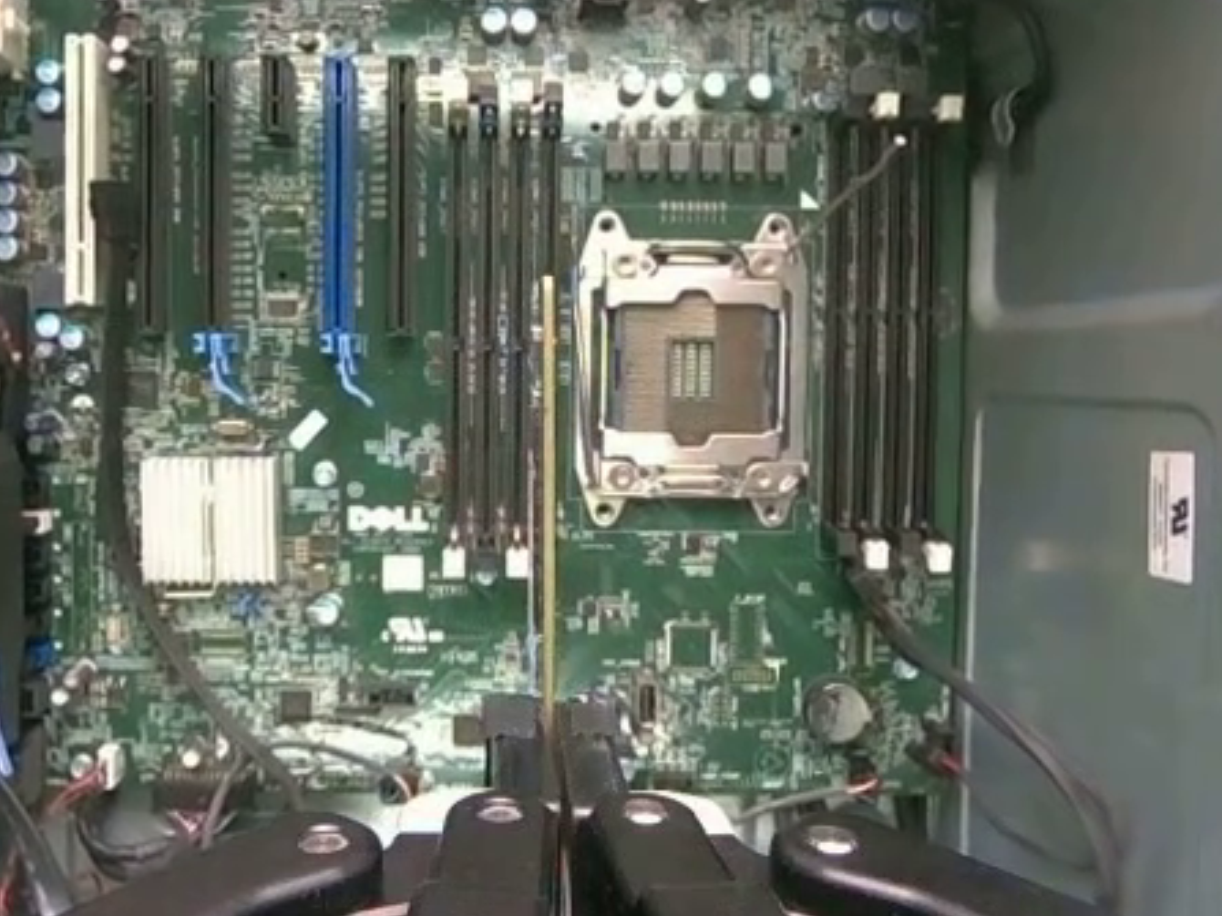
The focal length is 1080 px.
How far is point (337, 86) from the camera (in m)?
0.35
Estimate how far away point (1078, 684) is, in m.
0.29
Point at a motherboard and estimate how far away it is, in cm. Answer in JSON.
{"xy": [485, 110], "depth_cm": 34.2}
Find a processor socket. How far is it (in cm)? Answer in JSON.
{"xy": [693, 329], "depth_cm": 35.5}
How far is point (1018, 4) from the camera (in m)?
0.32
